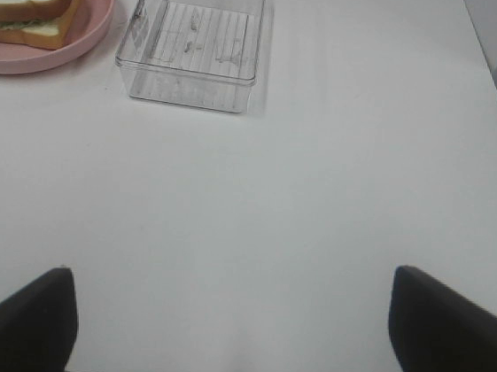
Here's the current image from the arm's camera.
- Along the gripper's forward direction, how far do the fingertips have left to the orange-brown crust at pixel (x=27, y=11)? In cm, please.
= 38.4
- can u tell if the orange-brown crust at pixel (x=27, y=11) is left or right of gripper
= left
